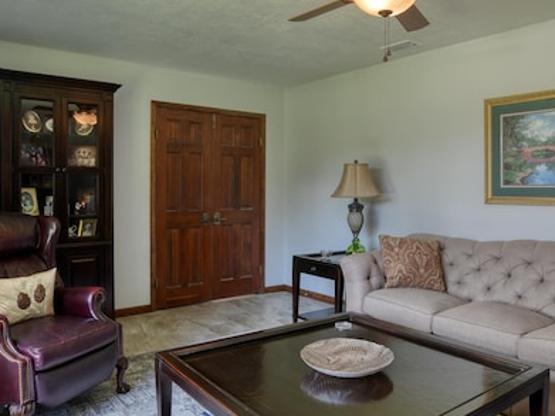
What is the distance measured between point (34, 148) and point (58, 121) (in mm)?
284

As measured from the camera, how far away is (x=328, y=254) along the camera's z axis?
178 inches

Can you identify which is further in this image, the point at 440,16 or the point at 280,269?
the point at 280,269

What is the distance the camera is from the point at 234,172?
560 cm

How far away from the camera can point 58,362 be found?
8.59 ft

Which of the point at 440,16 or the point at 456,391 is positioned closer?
the point at 456,391

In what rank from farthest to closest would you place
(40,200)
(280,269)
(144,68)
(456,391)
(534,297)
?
(280,269), (144,68), (40,200), (534,297), (456,391)

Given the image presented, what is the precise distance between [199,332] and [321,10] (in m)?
2.93

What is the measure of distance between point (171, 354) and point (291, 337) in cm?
62

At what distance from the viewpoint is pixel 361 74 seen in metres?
4.89

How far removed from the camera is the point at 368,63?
183 inches

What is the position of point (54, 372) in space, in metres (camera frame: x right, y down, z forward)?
(-1.13, 0.84, 2.60)

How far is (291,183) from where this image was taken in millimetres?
5910

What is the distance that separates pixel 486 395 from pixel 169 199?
13.0 ft

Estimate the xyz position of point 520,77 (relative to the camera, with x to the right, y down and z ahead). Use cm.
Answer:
(187, -100, 355)

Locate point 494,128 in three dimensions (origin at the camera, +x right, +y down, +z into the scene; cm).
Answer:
(173, -63, 371)

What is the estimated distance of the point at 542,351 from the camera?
2431mm

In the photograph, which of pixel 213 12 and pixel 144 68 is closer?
pixel 213 12

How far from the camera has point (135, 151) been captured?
4.92m

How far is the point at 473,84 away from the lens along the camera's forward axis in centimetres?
386

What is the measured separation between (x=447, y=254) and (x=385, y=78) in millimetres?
1897

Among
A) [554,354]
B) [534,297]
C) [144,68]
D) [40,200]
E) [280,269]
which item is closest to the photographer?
[554,354]

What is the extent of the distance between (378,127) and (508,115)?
4.47ft
